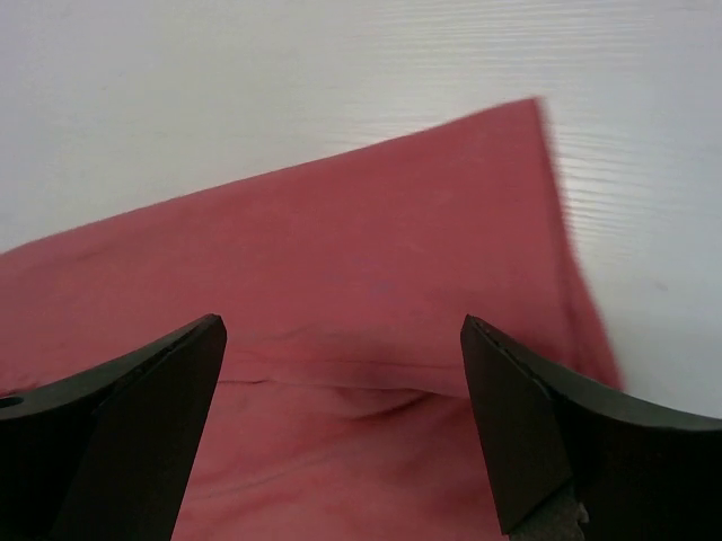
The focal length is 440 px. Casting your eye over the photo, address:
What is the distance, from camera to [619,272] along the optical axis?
0.207 meters

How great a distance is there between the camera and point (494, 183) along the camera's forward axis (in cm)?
22.3

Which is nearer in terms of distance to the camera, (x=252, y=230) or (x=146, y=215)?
(x=252, y=230)

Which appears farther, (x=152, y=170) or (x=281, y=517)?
(x=152, y=170)

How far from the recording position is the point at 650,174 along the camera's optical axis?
0.660ft

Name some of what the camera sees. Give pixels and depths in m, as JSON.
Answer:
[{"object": "shirt", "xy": [372, 292], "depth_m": 0.246}]

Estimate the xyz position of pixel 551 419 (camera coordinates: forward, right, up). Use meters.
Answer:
(0.082, 0.035, -0.027)

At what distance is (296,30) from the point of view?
0.257 meters

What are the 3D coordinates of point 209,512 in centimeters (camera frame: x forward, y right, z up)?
(26.8, -9.3, -14.4)

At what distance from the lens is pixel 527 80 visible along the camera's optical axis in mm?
217

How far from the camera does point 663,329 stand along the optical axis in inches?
7.94

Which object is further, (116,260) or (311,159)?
(116,260)

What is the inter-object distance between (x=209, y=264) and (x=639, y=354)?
0.242 m

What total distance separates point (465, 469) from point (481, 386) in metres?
0.109

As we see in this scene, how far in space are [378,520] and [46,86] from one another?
0.375 metres

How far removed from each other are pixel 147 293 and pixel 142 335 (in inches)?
1.12

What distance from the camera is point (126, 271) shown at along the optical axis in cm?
29.9

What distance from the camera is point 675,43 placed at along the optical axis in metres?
0.196
